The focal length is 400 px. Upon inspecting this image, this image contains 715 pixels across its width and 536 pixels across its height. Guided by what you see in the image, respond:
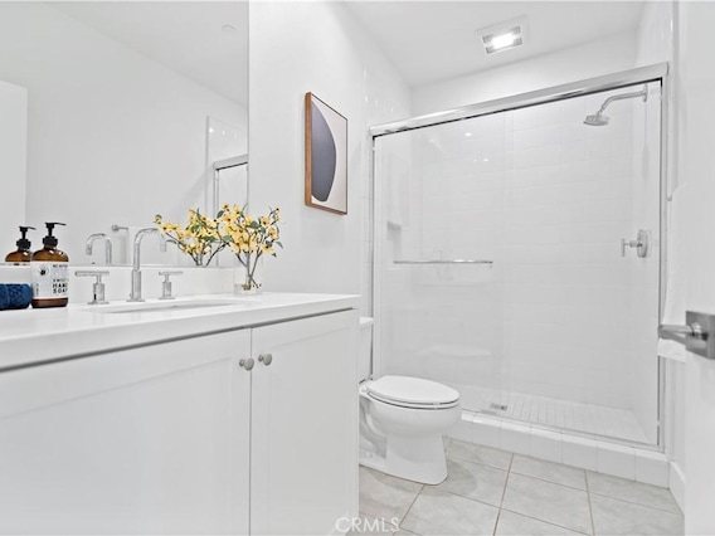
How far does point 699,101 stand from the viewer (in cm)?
66

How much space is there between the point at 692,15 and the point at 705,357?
1.85 feet

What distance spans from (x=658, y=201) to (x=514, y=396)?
4.61 ft

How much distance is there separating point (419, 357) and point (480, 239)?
0.93 meters

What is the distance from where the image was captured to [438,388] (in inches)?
76.3

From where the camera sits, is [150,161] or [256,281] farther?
[256,281]

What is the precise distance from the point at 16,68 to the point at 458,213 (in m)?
2.47

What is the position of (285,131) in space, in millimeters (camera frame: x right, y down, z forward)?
(-338, -632, 1817)

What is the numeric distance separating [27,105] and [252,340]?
81cm

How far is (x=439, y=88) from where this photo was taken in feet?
10.5

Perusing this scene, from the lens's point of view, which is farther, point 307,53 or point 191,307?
point 307,53

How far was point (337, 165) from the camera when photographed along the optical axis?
85.9 inches

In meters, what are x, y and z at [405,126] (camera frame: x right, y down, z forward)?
(0.31, -0.92, 2.59)

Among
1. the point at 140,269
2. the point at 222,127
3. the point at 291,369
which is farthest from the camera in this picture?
the point at 222,127

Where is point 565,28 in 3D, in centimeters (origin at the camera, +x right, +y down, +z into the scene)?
(132, -152, 256)

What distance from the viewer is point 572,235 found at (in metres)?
2.65

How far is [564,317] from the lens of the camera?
2.68 m

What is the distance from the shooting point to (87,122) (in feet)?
3.53

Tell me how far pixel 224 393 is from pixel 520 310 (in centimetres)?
241

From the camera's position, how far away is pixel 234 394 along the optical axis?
2.79 ft

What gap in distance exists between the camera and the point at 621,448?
1917mm

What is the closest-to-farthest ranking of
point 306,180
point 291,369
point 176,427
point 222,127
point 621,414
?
point 176,427 < point 291,369 < point 222,127 < point 306,180 < point 621,414

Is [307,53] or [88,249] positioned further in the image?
[307,53]
